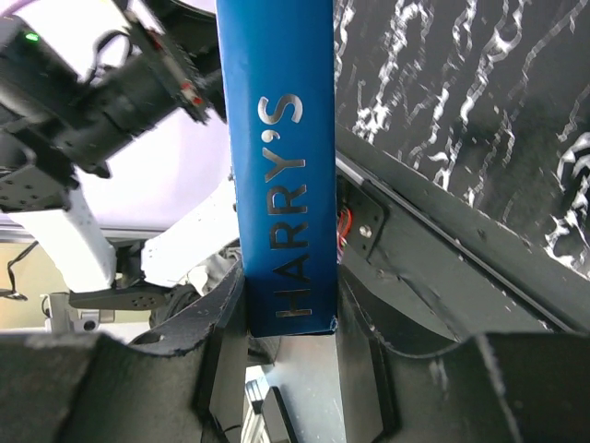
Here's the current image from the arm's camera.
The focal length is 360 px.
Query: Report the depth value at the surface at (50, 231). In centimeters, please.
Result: ~38.5 cm
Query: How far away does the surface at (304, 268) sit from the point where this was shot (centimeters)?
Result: ~12.3 cm
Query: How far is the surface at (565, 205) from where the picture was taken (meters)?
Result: ~0.251 m
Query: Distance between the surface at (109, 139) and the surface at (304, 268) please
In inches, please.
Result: ~10.7 in
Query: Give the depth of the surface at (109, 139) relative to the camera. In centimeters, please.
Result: ~31.5 cm
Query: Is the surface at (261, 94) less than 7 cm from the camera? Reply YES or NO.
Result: NO
